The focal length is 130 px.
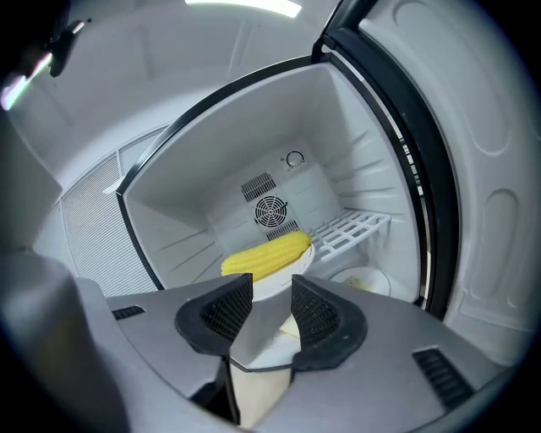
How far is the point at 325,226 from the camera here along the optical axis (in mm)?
274

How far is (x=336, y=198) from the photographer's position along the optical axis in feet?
0.988

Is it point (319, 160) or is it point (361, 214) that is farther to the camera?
point (319, 160)

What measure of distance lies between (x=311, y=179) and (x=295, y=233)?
0.552 ft

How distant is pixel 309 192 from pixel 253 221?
0.537 feet

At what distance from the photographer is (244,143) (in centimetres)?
20.9

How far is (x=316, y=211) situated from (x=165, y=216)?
340mm

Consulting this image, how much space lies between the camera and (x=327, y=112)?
152mm

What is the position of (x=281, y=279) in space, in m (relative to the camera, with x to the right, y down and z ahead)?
(0.013, 0.088, 0.160)

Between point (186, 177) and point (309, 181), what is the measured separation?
27.0cm

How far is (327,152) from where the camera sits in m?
0.228

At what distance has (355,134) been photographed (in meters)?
0.136

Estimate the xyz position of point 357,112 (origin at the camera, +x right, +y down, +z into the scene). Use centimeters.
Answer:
(10.2, -12.1, 11.2)

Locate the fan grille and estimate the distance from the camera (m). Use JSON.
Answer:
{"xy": [273, 211], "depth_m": 0.318}

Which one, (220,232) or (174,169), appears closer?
(174,169)

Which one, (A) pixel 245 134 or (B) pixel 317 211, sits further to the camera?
(B) pixel 317 211

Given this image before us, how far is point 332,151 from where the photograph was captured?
211 millimetres

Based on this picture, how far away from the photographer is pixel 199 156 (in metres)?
0.170

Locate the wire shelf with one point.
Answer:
[350, 228]
